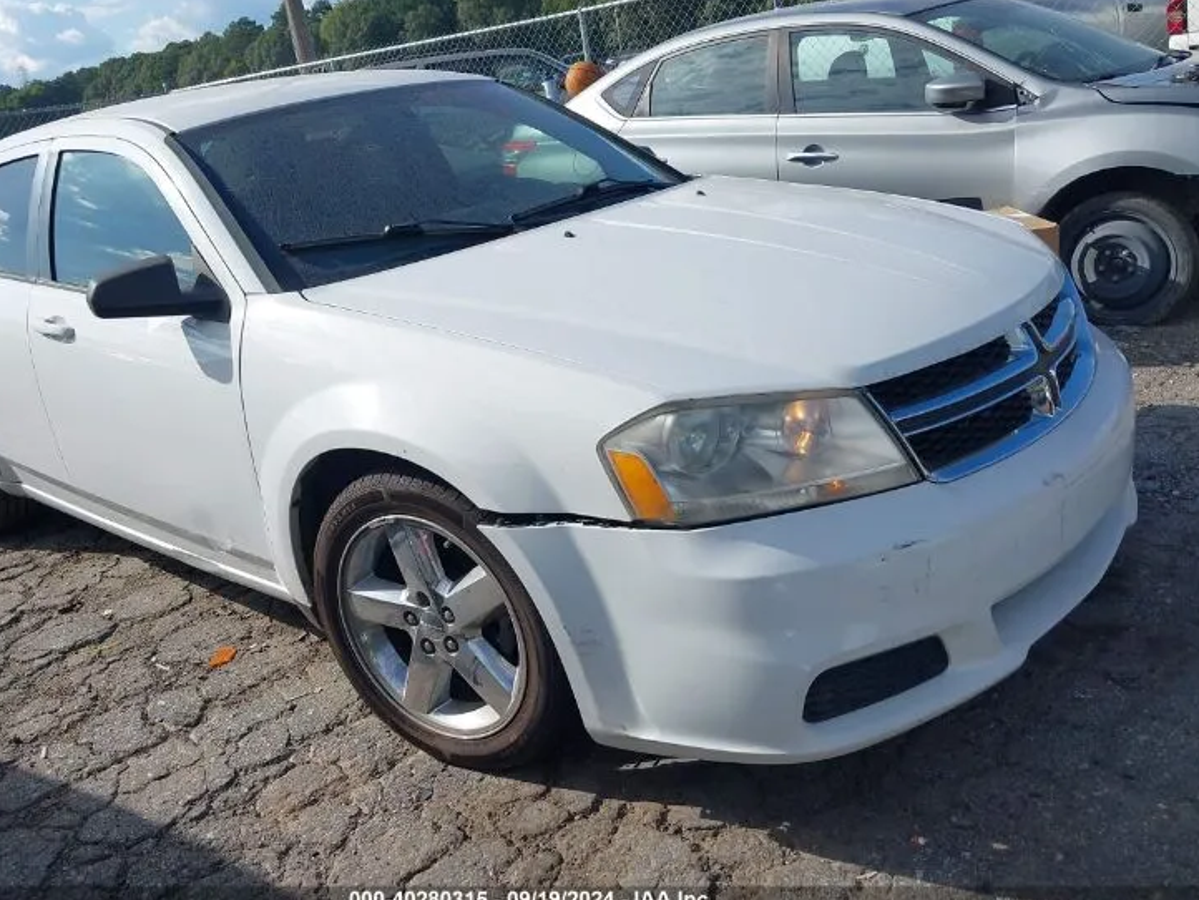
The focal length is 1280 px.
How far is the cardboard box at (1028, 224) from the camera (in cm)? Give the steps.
Opposite edges: (989, 210), (1058, 254)
True size ≈ 33.5 cm
Size in the image = √((1058 − 989)² + (254 − 210)²) = 82 px
Distance from the camera = focal length × true size / size in the image = 1280 × 33.5 / 82 = 522.9 cm
